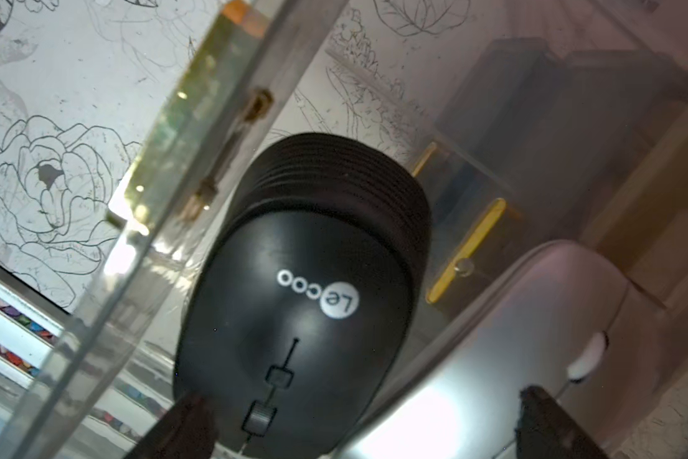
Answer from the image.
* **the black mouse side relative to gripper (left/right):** Left.
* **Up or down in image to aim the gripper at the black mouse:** Up.
